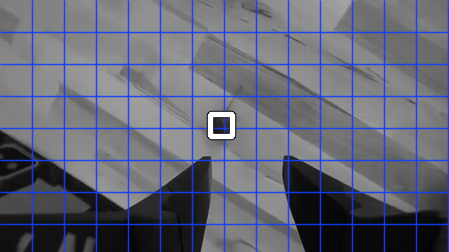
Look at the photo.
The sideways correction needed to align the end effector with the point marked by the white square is 1.6 cm to the left.
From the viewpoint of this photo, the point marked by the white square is 22.3 cm away.
